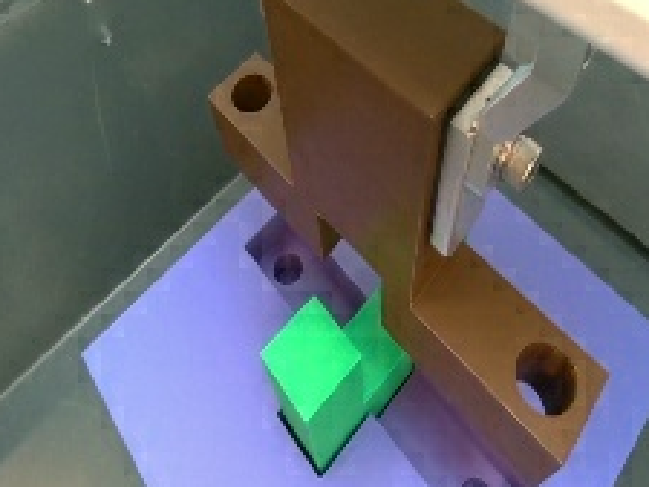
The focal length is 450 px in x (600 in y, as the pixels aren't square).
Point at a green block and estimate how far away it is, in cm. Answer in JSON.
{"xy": [315, 373], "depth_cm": 18.0}
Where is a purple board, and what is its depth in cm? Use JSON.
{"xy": [183, 376], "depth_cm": 23.7}
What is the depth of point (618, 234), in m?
0.32
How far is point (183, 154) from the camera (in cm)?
32.9
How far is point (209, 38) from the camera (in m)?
0.31
